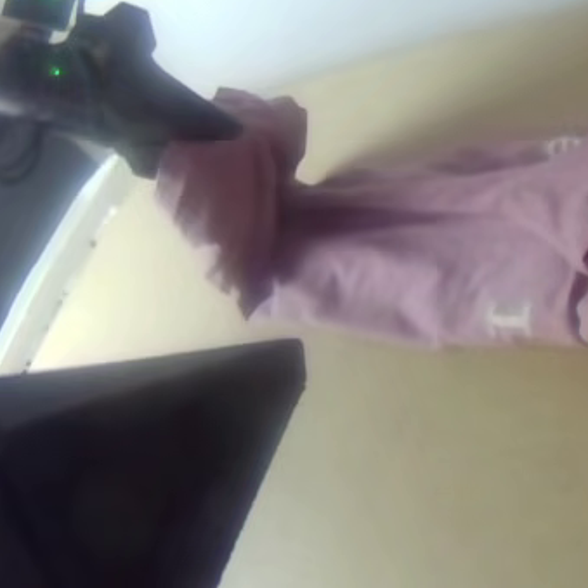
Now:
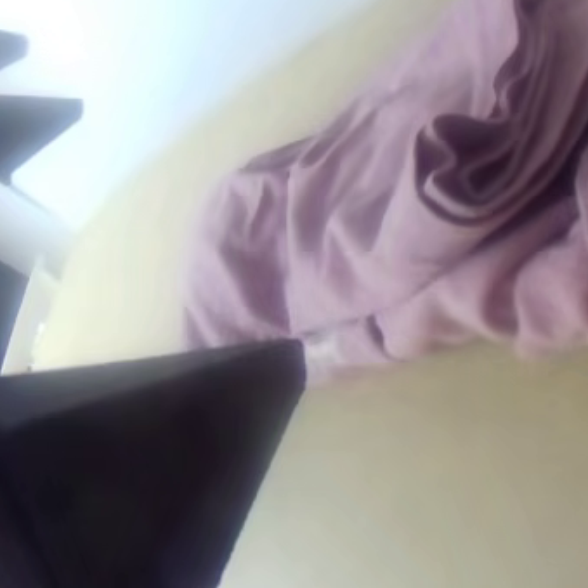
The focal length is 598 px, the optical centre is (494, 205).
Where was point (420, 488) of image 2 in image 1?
[575, 451]
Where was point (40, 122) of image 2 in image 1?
moved
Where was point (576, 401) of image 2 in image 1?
out of view
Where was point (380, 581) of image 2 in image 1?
[522, 521]
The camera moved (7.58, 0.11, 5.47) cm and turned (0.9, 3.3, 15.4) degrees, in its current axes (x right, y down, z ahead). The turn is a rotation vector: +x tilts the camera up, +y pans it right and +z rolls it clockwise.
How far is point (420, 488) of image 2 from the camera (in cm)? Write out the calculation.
Same point in image 1: (575, 451)
Lens distortion: too large to triangulate
Estimated depth ≈ 19.2 cm
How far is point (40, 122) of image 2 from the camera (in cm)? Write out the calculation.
Same point in image 1: it moved, so can't triangulate
Estimated depth ≈ 23.9 cm
